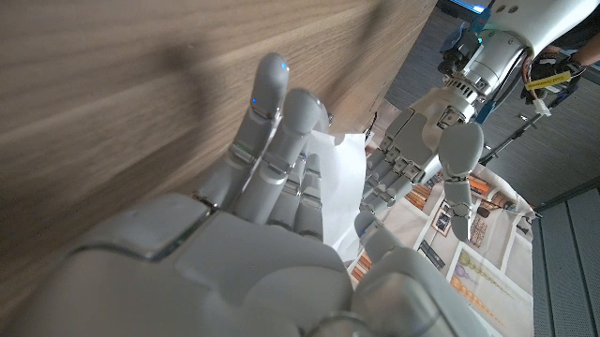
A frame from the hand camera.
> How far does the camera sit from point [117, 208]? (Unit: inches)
About 4.2 inches.
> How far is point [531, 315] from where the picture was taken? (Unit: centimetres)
Roughly 73.1 centimetres from the viewpoint.
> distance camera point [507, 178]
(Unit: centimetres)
Estimated at 187.0 centimetres.
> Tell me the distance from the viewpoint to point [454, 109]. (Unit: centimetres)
25.9 centimetres, roughly.
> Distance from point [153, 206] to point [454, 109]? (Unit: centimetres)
Estimated: 31.6 centimetres.
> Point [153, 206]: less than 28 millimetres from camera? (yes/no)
No.
